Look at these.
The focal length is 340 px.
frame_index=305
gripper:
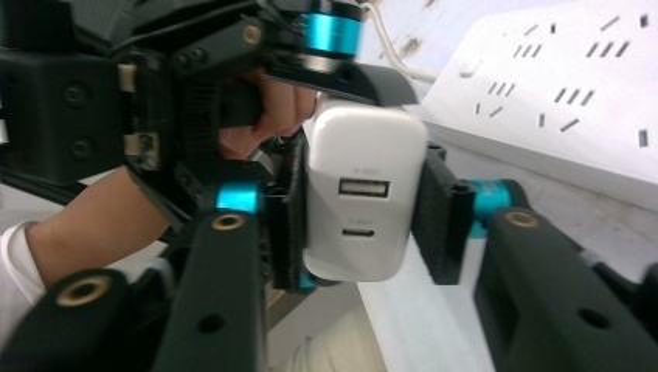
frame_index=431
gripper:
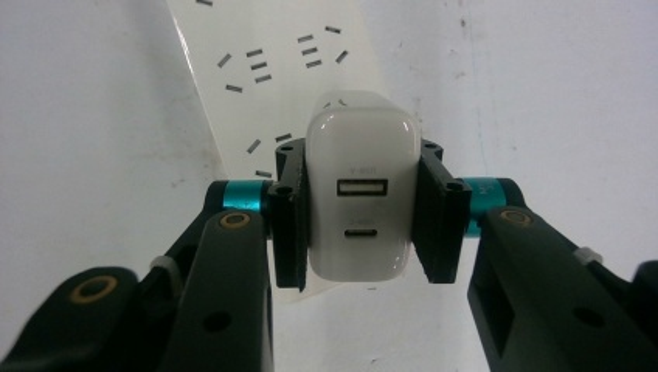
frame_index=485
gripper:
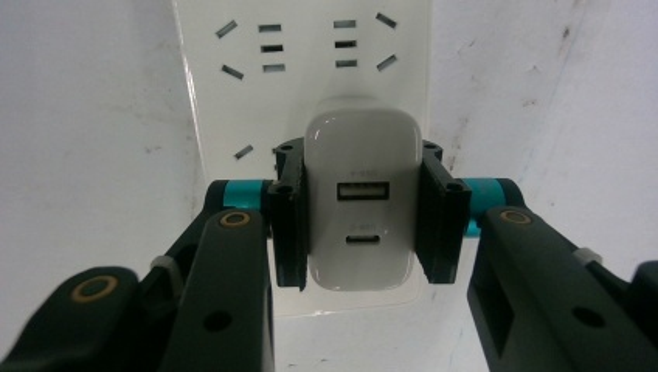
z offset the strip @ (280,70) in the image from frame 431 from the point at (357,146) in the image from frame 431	72mm
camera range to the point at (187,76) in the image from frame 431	182mm
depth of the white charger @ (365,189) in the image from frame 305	94mm
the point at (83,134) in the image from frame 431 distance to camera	174mm
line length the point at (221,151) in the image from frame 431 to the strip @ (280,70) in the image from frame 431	47mm
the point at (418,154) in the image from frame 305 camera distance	91mm
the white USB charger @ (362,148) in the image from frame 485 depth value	82mm
